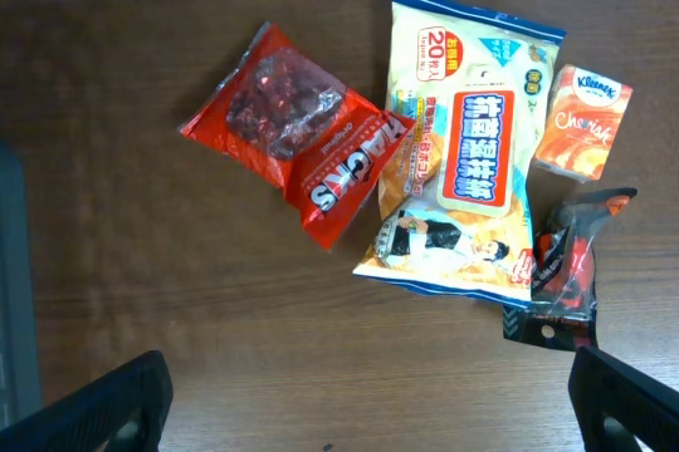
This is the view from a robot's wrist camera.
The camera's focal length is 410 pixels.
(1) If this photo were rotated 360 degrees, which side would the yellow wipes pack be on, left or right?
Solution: right
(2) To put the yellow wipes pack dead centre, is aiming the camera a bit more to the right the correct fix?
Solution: yes
